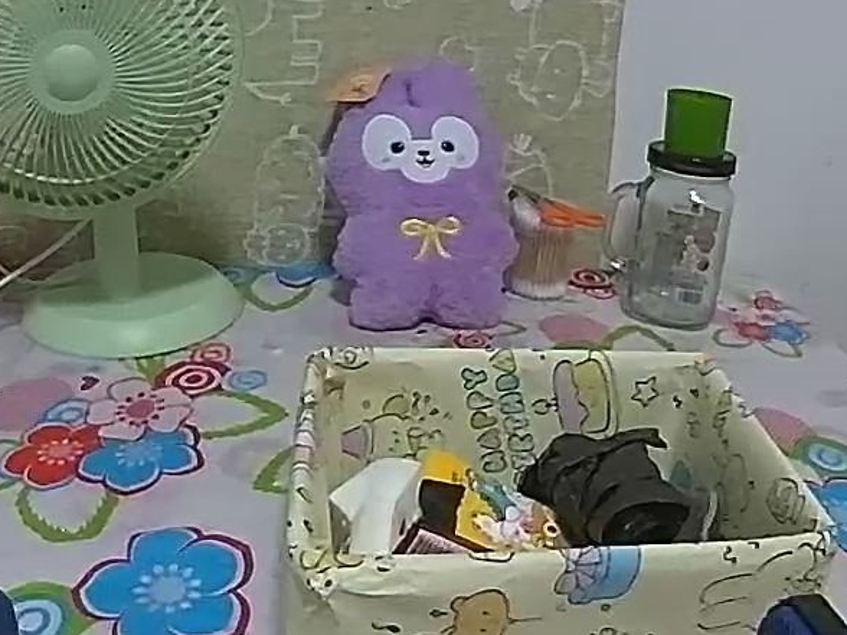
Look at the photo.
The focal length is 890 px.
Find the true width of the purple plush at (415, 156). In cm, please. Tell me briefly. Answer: The purple plush at (415, 156) measures 13 cm across.
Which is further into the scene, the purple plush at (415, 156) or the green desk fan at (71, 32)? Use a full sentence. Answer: When the purple plush at (415, 156) and the green desk fan at (71, 32) are compared by camera distance, the farther is the purple plush.
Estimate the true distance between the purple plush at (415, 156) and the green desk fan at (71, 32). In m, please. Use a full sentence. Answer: The purple plush at (415, 156) and the green desk fan at (71, 32) are 0.28 m apart.
